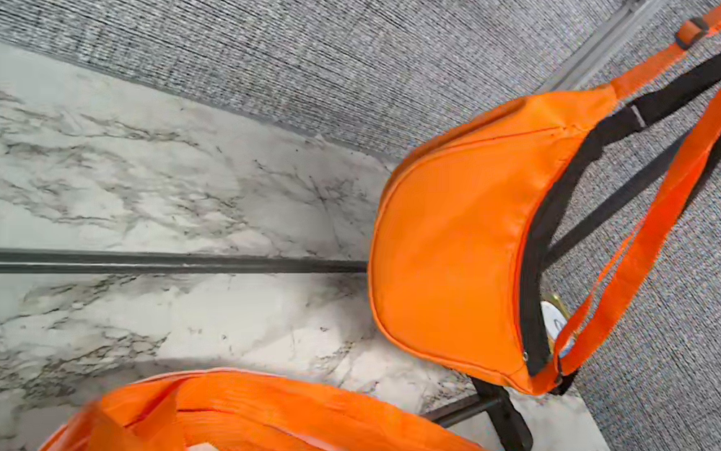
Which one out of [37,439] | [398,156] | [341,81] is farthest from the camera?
[398,156]

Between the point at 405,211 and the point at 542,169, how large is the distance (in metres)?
0.117

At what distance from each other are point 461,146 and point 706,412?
59.9 cm

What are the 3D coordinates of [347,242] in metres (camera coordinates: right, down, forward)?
(-0.009, 0.020, 0.597)

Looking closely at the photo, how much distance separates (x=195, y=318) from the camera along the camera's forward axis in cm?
42.4

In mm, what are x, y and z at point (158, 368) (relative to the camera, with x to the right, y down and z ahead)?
(-137, 95, 385)

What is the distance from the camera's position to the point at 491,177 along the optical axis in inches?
14.84

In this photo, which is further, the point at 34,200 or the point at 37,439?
the point at 34,200

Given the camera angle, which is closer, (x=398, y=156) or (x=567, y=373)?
(x=567, y=373)

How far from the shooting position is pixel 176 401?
0.338 metres

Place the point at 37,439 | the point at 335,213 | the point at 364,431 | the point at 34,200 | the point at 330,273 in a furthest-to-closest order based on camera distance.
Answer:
the point at 335,213 > the point at 330,273 > the point at 34,200 > the point at 364,431 > the point at 37,439

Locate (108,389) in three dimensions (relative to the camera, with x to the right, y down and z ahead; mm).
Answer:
(-157, 100, 359)

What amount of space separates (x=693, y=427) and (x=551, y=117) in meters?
0.590

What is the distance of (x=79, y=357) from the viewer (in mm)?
362

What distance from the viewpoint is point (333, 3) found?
59.3cm

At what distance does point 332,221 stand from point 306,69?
0.191m

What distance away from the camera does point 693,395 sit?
64.8 cm

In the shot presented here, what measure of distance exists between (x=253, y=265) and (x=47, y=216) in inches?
5.98

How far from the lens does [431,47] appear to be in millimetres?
691

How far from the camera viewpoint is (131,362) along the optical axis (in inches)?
14.86

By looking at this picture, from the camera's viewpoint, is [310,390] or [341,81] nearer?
[310,390]

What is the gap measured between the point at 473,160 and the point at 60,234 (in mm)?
308

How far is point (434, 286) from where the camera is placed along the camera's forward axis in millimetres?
423
